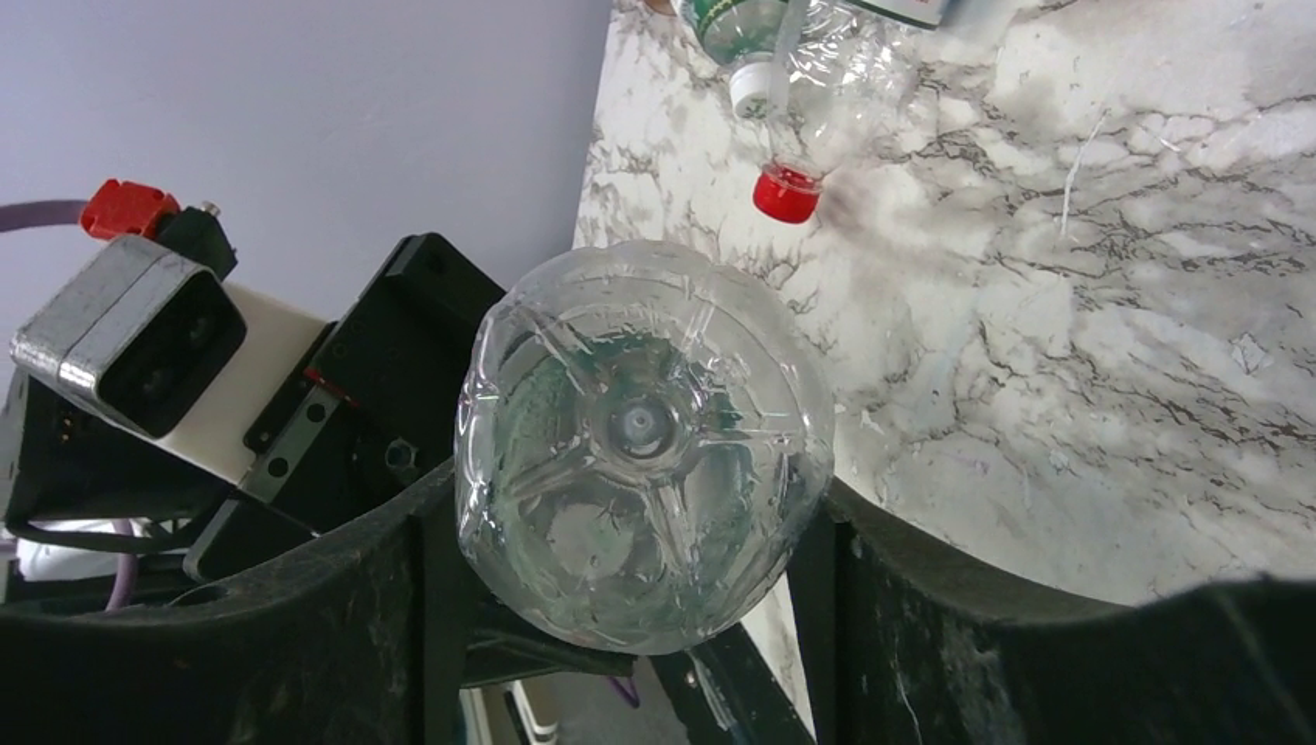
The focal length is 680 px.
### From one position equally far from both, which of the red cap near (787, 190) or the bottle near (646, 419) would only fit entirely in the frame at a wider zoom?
The bottle.

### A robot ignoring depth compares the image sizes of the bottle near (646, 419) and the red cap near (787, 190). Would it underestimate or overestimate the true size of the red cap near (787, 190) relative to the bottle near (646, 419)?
Underestimate.

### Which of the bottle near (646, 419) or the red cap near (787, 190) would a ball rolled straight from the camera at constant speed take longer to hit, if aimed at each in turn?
The red cap.

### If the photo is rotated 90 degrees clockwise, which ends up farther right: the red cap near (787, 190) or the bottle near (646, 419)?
The red cap.

